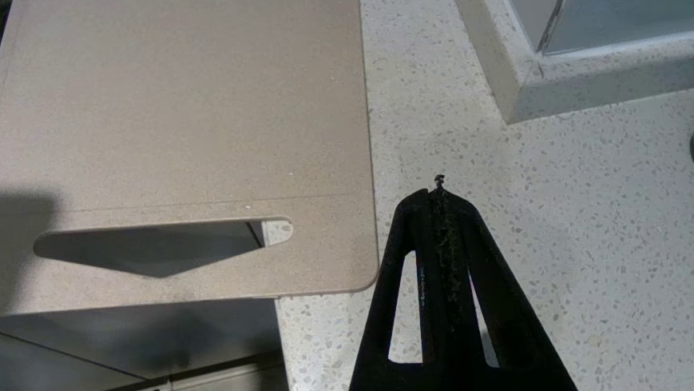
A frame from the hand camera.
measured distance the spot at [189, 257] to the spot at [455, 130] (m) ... 0.191
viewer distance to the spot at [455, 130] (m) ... 0.349
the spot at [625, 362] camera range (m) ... 0.273
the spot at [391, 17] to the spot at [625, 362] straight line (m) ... 0.286
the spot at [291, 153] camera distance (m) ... 0.347
